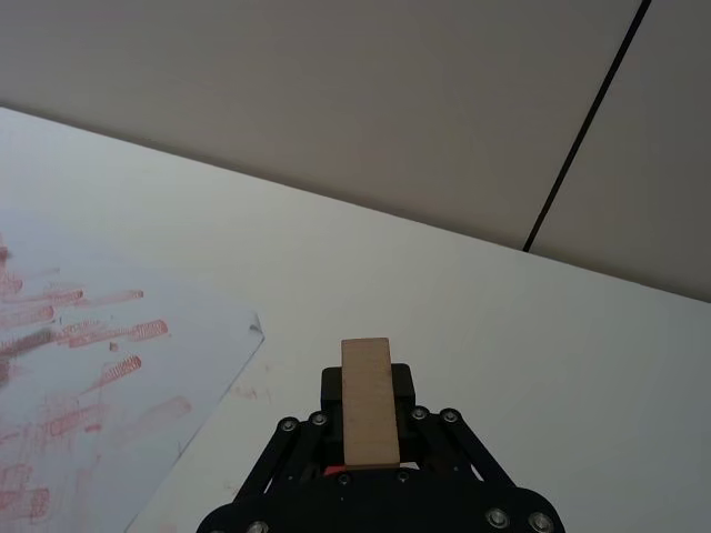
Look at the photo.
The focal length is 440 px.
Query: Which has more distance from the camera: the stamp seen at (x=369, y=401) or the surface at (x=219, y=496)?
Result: The surface at (x=219, y=496) is the more distant one.
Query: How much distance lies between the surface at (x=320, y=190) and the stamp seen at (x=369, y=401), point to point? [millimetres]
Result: Approximately 291mm.
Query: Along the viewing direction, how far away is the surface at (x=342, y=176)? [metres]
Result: I'd estimate 0.39m.
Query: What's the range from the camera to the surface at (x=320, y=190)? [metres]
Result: The surface at (x=320, y=190) sits about 0.41m away.
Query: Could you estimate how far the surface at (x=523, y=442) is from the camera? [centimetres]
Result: The depth is 26cm.
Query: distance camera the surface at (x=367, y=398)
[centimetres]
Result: It's about 14cm away.
